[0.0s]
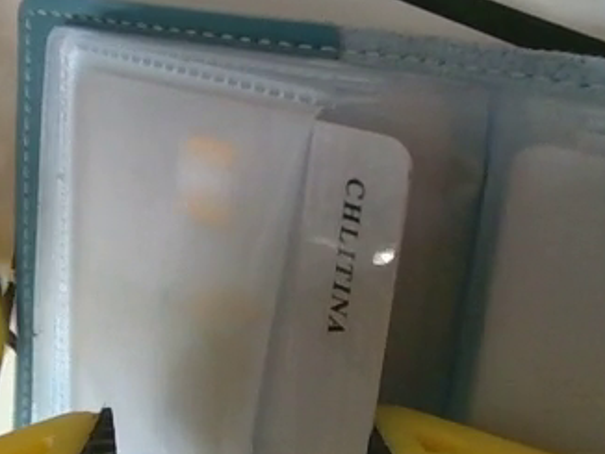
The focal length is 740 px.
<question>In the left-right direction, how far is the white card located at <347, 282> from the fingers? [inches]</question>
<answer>0.5 to the right</answer>
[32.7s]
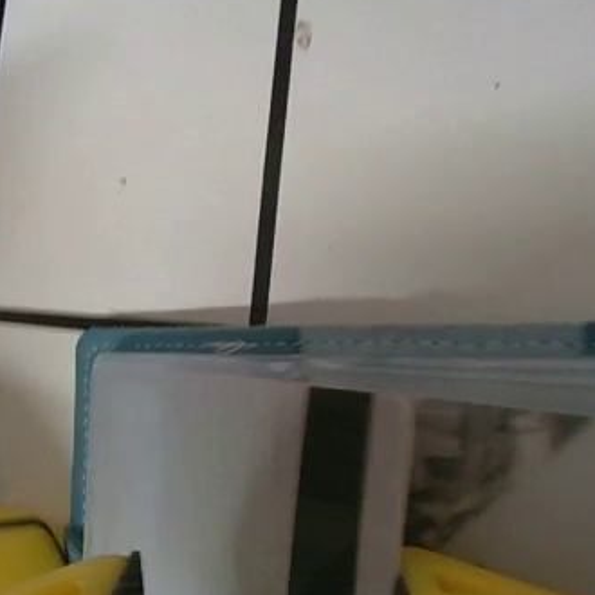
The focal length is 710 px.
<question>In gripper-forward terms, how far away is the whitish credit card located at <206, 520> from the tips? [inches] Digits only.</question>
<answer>0.7</answer>
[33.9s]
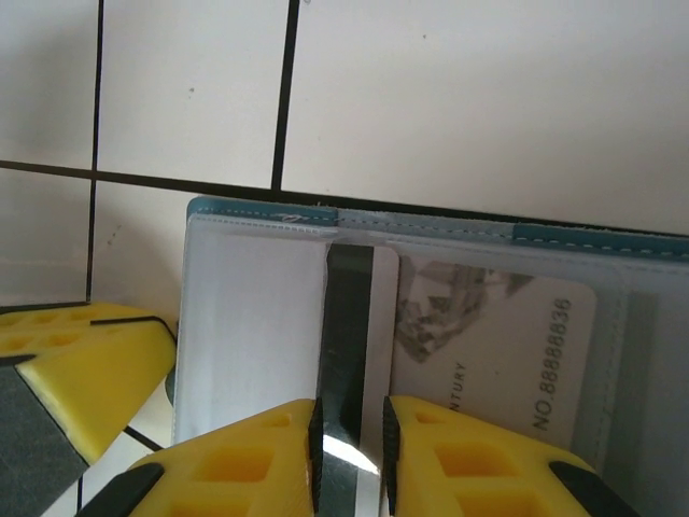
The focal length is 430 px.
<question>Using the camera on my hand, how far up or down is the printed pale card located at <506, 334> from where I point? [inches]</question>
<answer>0.9 up</answer>
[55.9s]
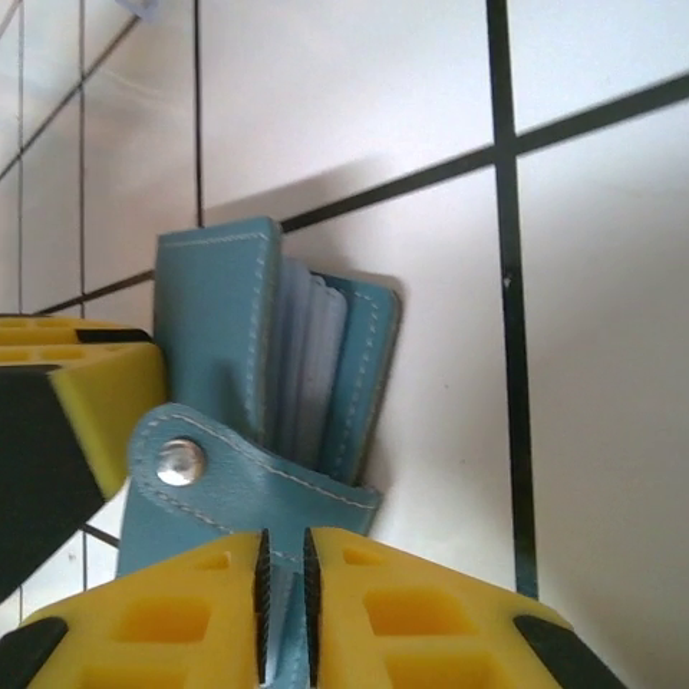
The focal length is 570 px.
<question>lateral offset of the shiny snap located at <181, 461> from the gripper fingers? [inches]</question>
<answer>0.8 to the left</answer>
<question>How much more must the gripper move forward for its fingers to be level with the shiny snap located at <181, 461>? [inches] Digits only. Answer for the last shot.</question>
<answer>0.9</answer>
